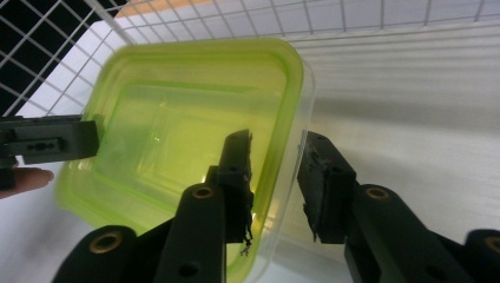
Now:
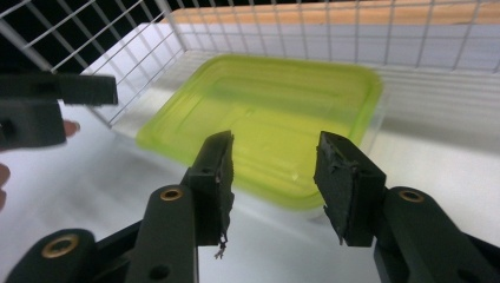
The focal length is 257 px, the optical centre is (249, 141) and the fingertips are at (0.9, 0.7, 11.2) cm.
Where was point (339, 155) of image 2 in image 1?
[219, 204]
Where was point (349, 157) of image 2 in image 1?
[234, 237]
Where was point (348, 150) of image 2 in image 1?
[236, 204]
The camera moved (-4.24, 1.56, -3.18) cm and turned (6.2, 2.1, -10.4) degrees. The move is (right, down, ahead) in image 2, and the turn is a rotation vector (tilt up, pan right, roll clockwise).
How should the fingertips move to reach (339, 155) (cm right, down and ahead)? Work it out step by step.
In image 1: (219, 204)
Lens distortion: small
Corrected for the turn = (219, 204) rotated by (-6.2, -2.1, 10.4) degrees = (194, 227)
Disparity in x = 194 - 339 = -145 px
Pixels from centre = 194 - 249 = -55 px
Depth = (focal length * move right - pixels from centre * move ahead) / disparity = (257 * (-4.24) - (-55) * (-3.18)) / (-145) = (-1089.68 - 174.9) / (-145) = -1264.58 / (-145) = 8.7 cm
Right of the camera = (x - centre x) * depth / focal length = (339 - 249) * 8.7 / 257 = 3.0 cm
Down from the camera = (y - centre y) * depth / focal length = (155 - 141) * 8.7 / 257 = 0.5 cm
Offset = (right, down, depth) - fingertips = (3.0, 0.5, 8.7) - (0.9, 0.7, 11.2) = (2.1, -0.2, -2.5) cm
Between the fingers? maybe
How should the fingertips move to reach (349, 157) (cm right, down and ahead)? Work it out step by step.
In image 1: (234, 237)
Lens distortion: small
Corrected for the turn = (234, 237) rotated by (-6.2, -2.1, 10.4) degrees = (203, 265)
Disparity in x = 203 - 349 = -146 px
Pixels from centre = 203 - 249 = -46 px
Depth = (focal length * move right - pixels from centre * move ahead) / disparity = (257 * (-4.24) - (-46) * (-3.18)) / (-146) = (-1089.68 - 146.28) / (-146) = -1235.96 / (-146) = 8.5 cm
Right of the camera = (x - centre x) * depth / focal length = (349 - 249) * 8.5 / 257 = 3.3 cm
Down from the camera = (y - centre y) * depth / focal length = (157 - 141) * 8.5 / 257 = 0.5 cm
Offset = (right, down, depth) - fingertips = (3.3, 0.5, 8.5) - (0.9, 0.7, 11.2) = (2.4, -0.2, -2.7) cm
Between the fingers? maybe
